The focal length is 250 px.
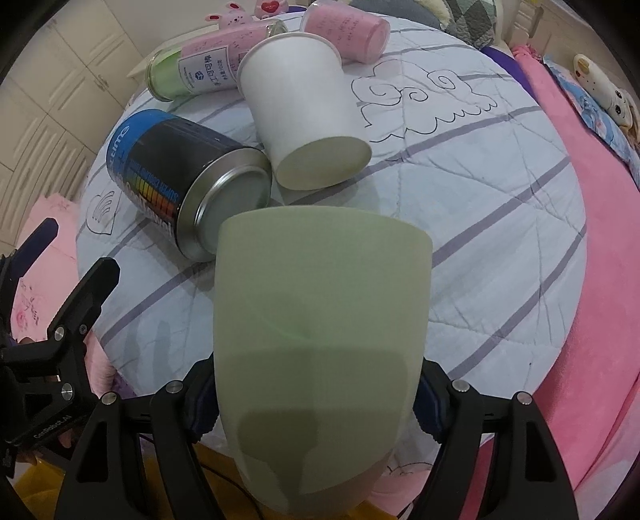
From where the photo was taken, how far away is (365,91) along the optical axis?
0.160 meters

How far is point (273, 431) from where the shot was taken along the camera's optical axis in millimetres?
63

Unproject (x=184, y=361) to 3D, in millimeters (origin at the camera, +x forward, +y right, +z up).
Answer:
(128, -79, -53)

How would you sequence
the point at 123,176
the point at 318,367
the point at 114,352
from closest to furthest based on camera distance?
the point at 318,367, the point at 123,176, the point at 114,352

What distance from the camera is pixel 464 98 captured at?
150 mm

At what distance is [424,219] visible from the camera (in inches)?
5.15

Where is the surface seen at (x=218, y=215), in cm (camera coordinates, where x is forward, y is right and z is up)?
(10.2, -4.3, 2.6)

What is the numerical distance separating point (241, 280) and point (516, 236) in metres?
0.162

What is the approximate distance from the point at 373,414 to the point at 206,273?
4.67 inches

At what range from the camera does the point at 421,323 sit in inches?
2.95

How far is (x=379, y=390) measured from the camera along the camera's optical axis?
0.065 meters

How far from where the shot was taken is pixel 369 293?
0.064 metres

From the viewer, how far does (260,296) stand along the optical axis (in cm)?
6.5

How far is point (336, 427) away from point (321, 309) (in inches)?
1.43

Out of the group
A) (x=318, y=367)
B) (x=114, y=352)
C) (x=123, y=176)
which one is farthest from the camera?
(x=114, y=352)

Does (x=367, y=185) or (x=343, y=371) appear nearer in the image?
(x=343, y=371)

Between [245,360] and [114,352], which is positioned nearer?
[245,360]

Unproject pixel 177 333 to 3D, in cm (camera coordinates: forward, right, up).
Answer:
(13.2, -8.5, -3.7)

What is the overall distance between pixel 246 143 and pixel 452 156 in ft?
0.482

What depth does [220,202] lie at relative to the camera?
0.097m

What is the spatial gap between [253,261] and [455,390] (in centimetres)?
7.9

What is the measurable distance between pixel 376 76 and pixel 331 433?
250 mm

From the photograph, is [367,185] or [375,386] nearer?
[375,386]
